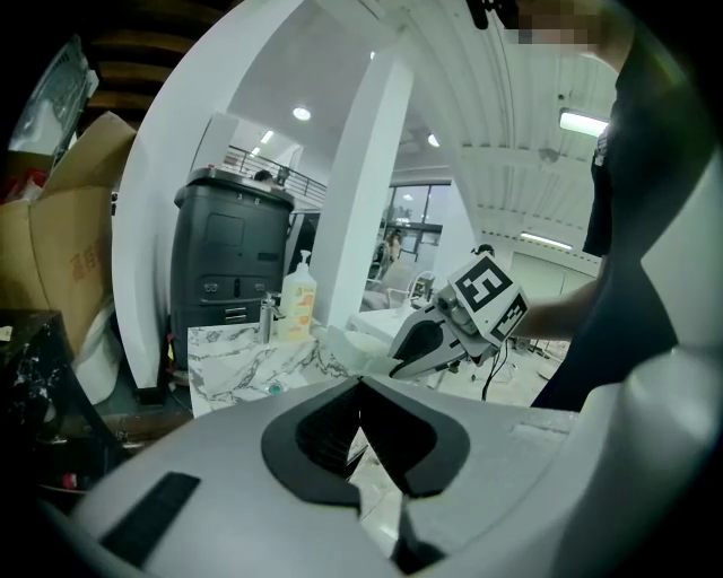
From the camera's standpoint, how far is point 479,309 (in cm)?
16.0

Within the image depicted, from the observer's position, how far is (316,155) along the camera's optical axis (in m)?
4.84

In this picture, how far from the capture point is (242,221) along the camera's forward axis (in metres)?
0.63

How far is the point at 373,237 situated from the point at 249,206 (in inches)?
23.71

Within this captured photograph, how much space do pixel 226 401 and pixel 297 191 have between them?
6442 mm

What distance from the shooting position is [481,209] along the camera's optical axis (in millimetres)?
3050

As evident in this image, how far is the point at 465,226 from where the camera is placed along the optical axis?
455.2 cm

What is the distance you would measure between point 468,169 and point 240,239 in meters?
2.86

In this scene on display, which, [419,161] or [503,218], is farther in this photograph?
[419,161]

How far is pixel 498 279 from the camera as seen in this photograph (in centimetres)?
15.2

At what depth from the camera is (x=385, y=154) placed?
0.71 m

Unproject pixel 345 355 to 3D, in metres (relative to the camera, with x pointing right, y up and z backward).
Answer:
(-0.018, -0.074, -0.185)

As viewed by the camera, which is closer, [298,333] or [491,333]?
[491,333]

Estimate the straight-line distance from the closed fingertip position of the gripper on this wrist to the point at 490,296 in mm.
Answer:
143

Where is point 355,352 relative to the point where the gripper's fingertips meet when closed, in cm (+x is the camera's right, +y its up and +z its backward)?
(-1.4, -1.7, -7.1)

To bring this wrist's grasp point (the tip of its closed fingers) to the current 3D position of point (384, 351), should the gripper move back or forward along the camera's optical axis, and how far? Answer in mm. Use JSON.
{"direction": "forward", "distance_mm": 135}

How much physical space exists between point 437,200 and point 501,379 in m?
5.51

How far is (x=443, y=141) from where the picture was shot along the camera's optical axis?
1.50 metres

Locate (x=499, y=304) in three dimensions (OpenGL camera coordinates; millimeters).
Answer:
(140, -15, -144)

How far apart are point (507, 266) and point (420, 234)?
2991 millimetres

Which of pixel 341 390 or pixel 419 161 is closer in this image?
pixel 341 390

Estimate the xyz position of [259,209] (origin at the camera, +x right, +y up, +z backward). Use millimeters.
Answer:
(-464, 367, -670)

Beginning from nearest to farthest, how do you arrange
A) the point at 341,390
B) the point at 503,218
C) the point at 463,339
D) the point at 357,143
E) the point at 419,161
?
the point at 341,390, the point at 463,339, the point at 357,143, the point at 503,218, the point at 419,161

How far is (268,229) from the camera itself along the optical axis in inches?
29.02

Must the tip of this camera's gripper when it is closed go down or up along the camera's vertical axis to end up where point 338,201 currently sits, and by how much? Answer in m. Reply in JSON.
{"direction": "up", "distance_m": 0.469}

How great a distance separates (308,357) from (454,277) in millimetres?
585

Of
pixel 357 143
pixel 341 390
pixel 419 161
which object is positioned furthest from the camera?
pixel 419 161
